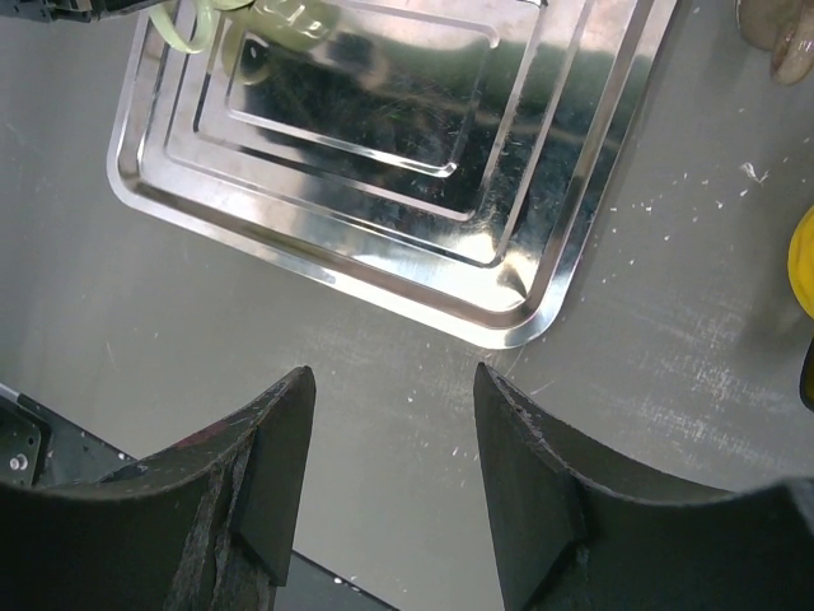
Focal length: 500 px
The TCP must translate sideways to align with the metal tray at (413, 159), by 0.9 cm right.
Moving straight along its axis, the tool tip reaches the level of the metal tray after 18.6 cm.
